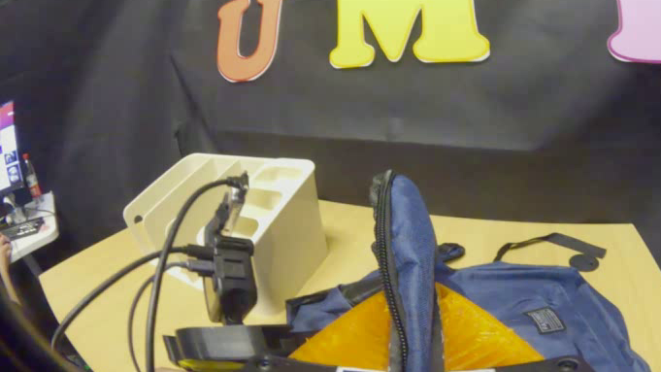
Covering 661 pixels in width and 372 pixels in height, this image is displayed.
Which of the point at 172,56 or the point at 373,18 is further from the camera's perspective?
the point at 172,56

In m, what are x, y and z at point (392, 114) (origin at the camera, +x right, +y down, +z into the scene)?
(0.121, -0.164, 0.615)

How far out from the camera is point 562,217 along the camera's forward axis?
0.493 m

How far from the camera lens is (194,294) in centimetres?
49.5

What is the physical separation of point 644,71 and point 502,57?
257 millimetres

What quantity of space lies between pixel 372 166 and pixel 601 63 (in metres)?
0.509

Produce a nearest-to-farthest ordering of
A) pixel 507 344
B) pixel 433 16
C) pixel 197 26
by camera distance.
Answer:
pixel 507 344 < pixel 433 16 < pixel 197 26

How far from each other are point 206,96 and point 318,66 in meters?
0.435

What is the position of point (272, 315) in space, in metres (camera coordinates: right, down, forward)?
(-0.093, 0.204, 0.416)

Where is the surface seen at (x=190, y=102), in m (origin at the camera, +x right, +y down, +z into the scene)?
(-0.474, -0.291, 0.946)

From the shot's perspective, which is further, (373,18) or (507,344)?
(373,18)

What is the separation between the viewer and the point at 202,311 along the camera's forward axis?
457 millimetres

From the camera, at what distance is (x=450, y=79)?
520 mm

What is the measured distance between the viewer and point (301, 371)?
72 mm

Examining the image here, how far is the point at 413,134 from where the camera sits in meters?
0.601

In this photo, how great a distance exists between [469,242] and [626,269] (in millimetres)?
296

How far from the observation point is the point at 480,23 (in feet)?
1.469

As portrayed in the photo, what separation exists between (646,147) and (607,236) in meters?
0.209

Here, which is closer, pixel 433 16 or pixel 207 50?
pixel 433 16

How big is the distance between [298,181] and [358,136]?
252 millimetres

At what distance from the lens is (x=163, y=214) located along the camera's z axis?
1.716ft

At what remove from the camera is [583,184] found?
43.9 cm

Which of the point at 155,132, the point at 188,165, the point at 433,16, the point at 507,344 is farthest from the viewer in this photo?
the point at 155,132
